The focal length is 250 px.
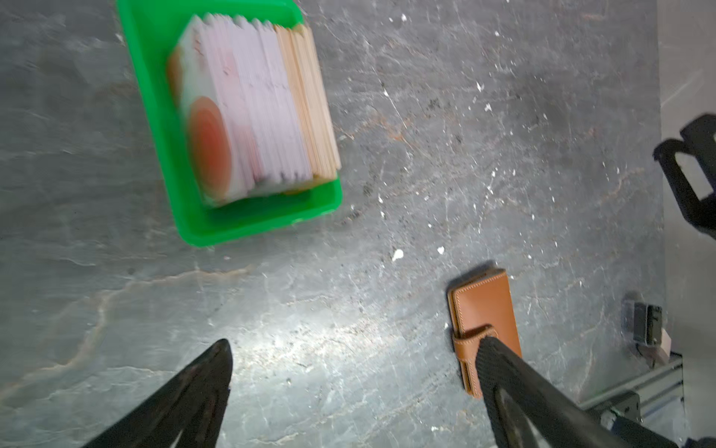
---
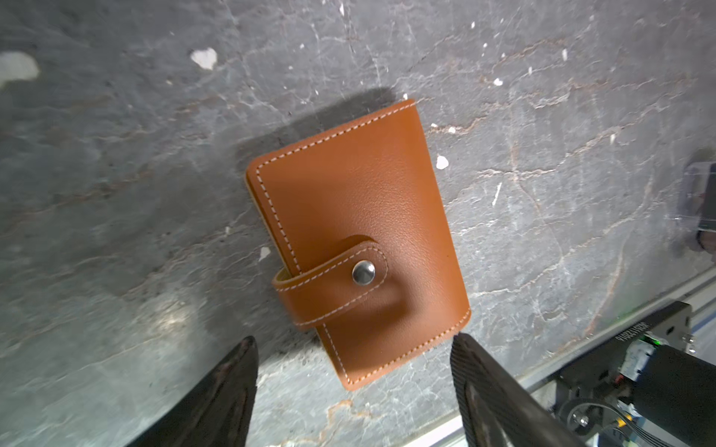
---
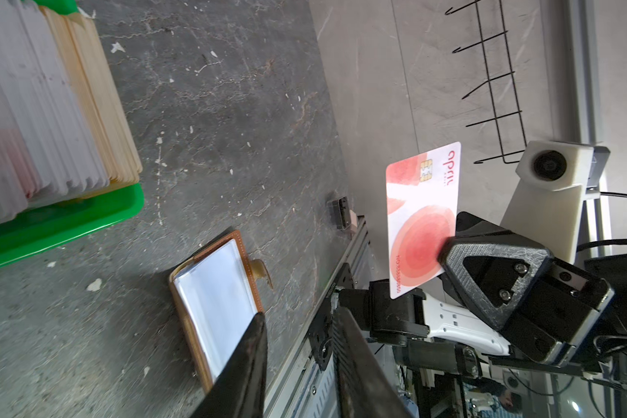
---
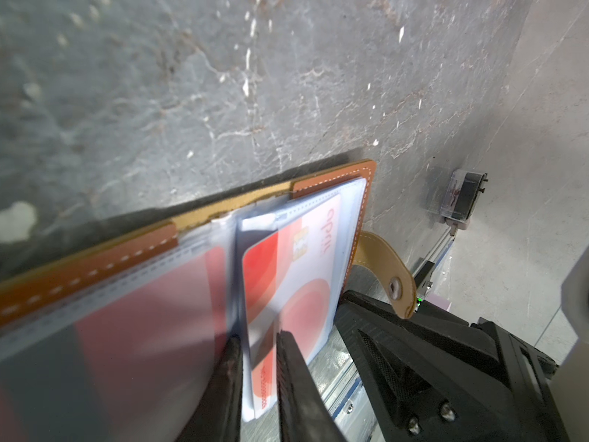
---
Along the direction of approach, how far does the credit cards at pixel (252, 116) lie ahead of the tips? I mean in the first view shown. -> approximately 8.8 cm
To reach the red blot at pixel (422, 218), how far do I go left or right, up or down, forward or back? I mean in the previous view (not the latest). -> 7.5 cm right, 0.3 cm up, 6.5 cm forward
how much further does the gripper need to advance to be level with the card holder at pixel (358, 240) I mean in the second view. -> approximately 2.7 cm
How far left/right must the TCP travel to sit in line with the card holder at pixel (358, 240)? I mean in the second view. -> 0.2 cm right
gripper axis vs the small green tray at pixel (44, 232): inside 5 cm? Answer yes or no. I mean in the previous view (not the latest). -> no
